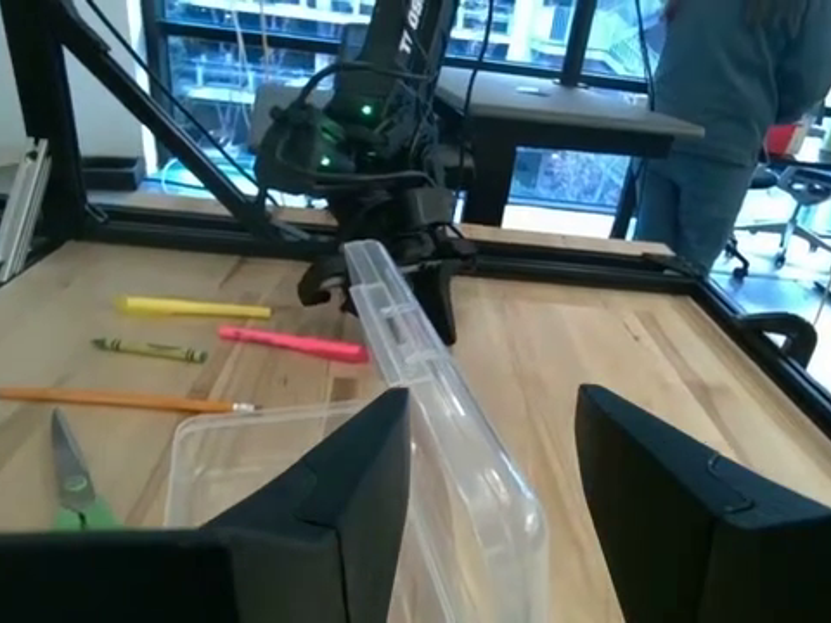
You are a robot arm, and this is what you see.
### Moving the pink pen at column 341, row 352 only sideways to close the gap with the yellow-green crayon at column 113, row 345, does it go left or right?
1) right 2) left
2

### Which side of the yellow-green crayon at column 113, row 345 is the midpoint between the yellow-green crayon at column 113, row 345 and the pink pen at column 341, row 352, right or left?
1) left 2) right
2

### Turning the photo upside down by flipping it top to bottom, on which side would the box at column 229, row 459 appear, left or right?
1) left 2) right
1

